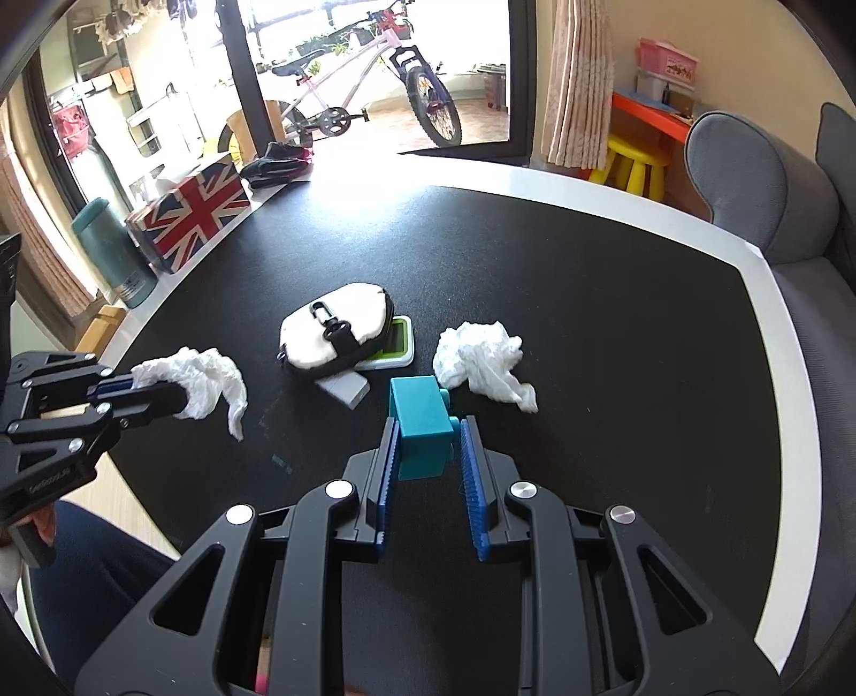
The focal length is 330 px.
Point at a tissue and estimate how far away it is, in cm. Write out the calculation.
Location: (480, 354)
Opposite edges: (482, 394), (503, 325)
Size in pixels = √((503 − 482)² + (394 − 325)²) = 72 px
Actual size ≈ 4.3 cm
Depth = focal length × actual size ÷ size in pixels = 330 × 4.3 ÷ 72 = 19.7 cm
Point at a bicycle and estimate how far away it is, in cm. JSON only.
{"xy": [429, 97], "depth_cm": 126.1}
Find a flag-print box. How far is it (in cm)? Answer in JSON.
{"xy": [170, 231], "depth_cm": 31.0}
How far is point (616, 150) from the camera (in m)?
0.923
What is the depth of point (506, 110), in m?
1.895
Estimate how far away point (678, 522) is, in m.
0.132
